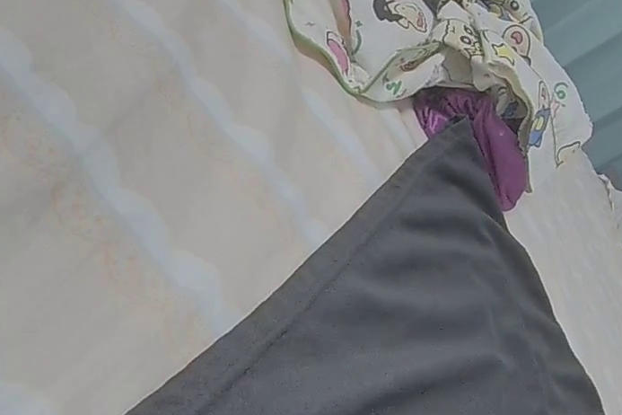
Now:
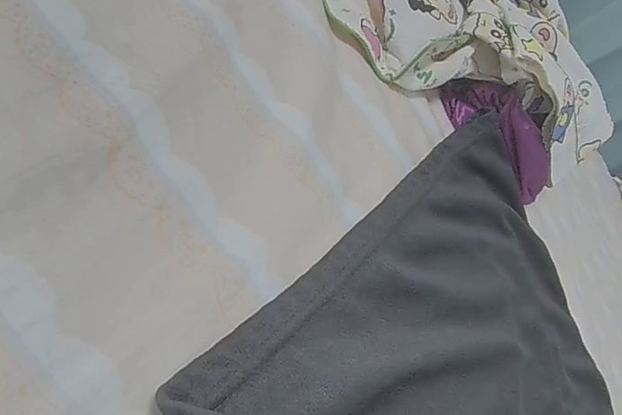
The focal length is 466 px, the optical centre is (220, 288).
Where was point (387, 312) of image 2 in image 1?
[354, 335]
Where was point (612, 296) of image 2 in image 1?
[601, 296]
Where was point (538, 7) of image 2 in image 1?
[510, 10]
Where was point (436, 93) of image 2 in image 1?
[408, 103]
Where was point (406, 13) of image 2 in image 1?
[373, 23]
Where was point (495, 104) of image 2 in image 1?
[469, 111]
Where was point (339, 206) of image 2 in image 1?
[302, 227]
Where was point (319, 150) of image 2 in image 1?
[281, 171]
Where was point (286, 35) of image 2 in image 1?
[246, 54]
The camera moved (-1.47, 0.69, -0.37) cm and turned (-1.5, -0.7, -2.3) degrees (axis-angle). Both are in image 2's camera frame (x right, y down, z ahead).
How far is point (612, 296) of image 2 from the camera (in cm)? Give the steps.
Same point in image 1: (601, 296)
Lens distortion: too large to triangulate
Depth by eye ≈ 54.4 cm
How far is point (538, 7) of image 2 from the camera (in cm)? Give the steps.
Same point in image 1: (510, 10)
Lens distortion: too large to triangulate
Depth by eye ≈ 30.4 cm
